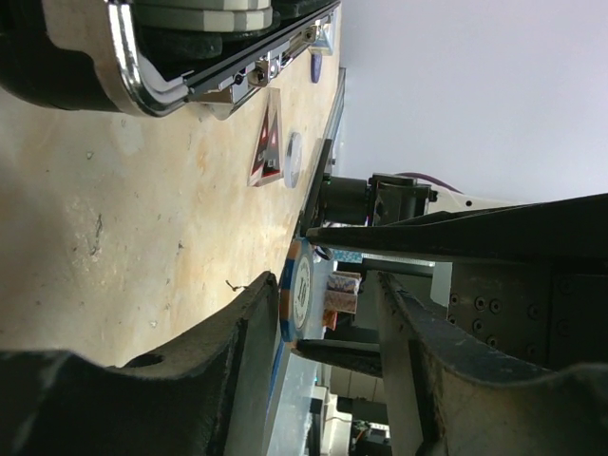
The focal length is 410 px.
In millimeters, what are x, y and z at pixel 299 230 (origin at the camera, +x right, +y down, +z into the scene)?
(-4, 3, 469)

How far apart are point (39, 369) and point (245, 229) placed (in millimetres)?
224

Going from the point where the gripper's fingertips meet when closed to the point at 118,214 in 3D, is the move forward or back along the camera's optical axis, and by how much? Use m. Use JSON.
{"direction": "back", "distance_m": 0.024}

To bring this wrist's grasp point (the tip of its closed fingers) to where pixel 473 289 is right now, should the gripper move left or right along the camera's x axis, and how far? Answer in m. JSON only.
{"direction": "right", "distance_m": 0.066}

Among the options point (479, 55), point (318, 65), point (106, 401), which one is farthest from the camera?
point (479, 55)

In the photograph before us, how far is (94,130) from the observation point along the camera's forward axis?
0.11 metres

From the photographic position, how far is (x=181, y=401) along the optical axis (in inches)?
1.97

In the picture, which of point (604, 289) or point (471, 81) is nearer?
point (604, 289)

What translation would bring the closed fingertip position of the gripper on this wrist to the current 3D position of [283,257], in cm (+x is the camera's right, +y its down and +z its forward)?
(-2.7, 0.9, 24.7)

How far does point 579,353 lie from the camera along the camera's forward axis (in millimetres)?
134

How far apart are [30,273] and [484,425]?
0.10 metres

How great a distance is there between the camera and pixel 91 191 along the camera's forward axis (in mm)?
112

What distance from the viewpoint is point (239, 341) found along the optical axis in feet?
0.28

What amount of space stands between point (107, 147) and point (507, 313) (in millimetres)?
153

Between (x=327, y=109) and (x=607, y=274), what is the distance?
0.49m

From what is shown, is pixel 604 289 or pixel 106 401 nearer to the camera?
pixel 106 401

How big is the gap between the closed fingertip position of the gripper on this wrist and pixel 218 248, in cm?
8.5

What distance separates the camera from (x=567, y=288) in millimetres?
140

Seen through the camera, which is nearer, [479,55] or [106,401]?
[106,401]

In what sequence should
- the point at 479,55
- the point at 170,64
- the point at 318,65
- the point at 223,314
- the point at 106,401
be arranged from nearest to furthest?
the point at 106,401 → the point at 170,64 → the point at 223,314 → the point at 318,65 → the point at 479,55

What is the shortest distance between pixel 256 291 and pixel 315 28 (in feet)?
0.56

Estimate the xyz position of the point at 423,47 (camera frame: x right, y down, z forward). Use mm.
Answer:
(200, -303, 675)

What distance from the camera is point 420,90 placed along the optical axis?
2.393 feet

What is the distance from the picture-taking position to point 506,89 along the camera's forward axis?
690 mm

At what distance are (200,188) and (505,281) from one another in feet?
0.44

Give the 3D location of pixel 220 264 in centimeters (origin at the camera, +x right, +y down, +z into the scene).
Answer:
(-4.4, 2.0, 22.3)

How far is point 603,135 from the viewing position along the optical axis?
0.69m
